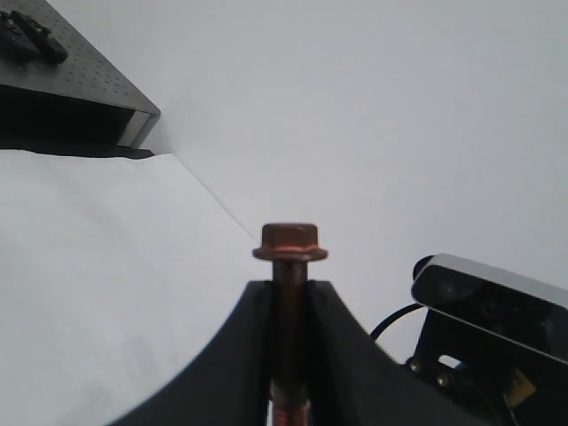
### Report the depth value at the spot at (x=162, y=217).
59.8 cm

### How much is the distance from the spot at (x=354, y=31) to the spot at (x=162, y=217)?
38.2 cm

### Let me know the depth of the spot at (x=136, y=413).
6.2 cm

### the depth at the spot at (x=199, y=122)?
75.6 cm

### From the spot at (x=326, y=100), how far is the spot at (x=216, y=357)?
61.7 cm

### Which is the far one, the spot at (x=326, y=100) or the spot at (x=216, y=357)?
the spot at (x=326, y=100)

